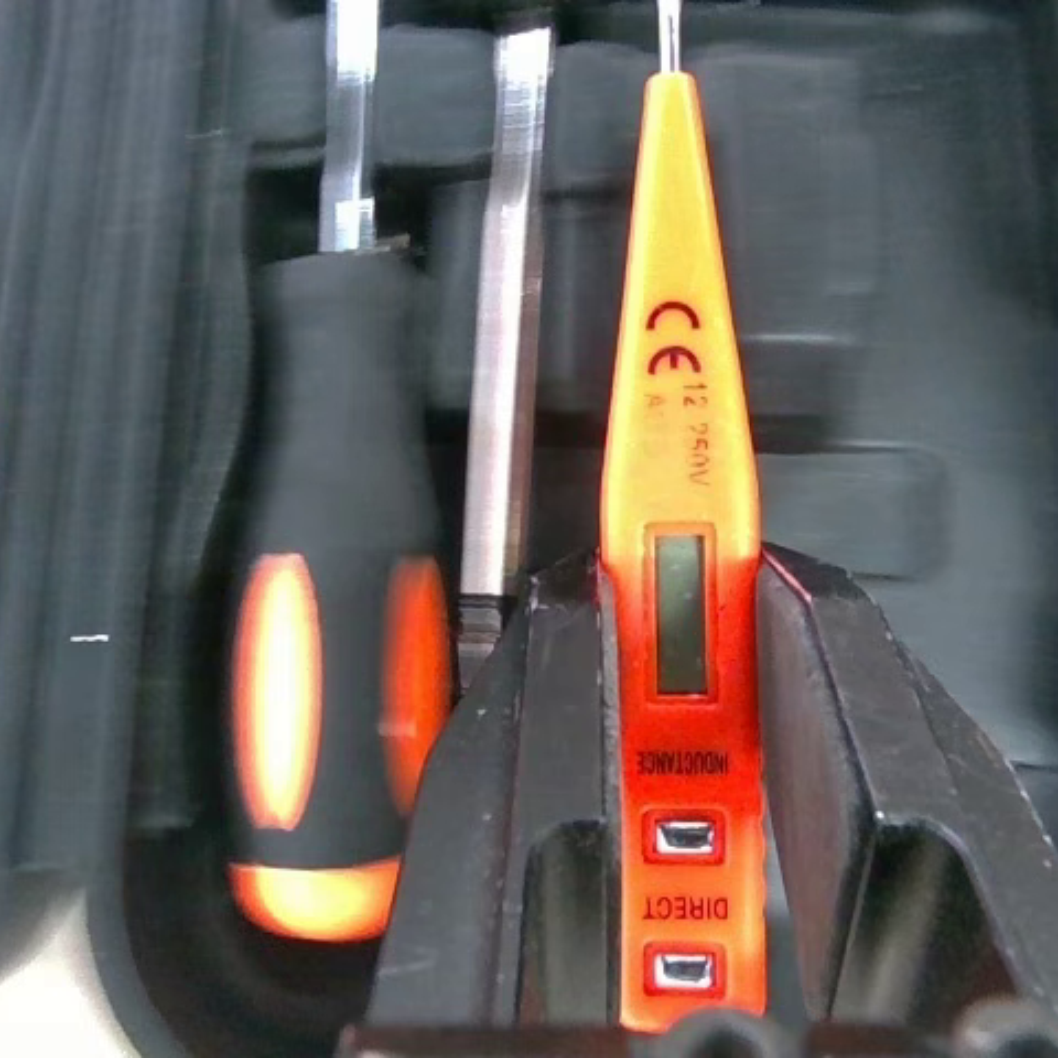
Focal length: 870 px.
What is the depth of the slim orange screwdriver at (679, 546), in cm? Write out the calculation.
Physical size ≈ 1.7 cm
Edges: (600, 547), (761, 545)
Apparent size = √((761 - 600)² + (547 - 545)²) = 161 px
Depth = focal length × physical size / apparent size = 870 × 1.7 / 161 = 9.2 cm
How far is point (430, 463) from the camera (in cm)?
10.9
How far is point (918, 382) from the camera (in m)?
0.124
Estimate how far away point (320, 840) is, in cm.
9.4
